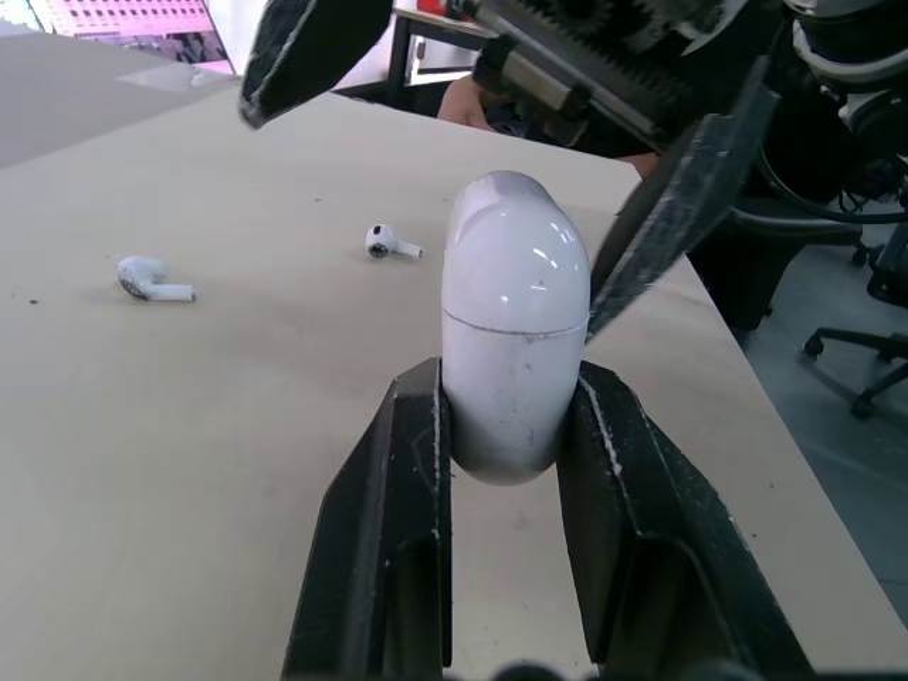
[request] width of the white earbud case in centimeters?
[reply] 2.0
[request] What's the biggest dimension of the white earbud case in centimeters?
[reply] 4.8
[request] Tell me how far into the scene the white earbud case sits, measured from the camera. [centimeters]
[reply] 7.2
